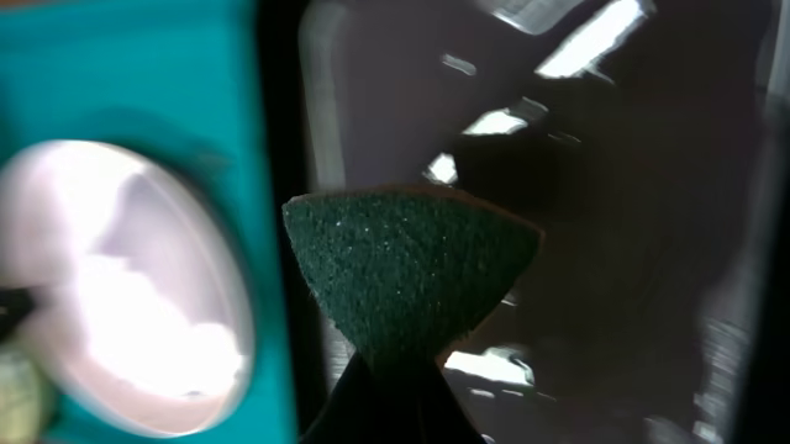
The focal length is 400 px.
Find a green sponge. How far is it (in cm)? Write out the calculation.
Location: (415, 254)
Endpoints: (310, 287), (525, 266)
Size in the image = √((525 - 310)² + (287 - 266)²) = 216 px
Real size ≈ 4.5 cm
Depth = focal length · real size / size in the image = 400 · 4.5 / 216 = 8.3 cm
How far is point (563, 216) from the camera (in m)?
0.164
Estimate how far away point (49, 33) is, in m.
0.238
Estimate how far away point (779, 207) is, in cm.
13.8
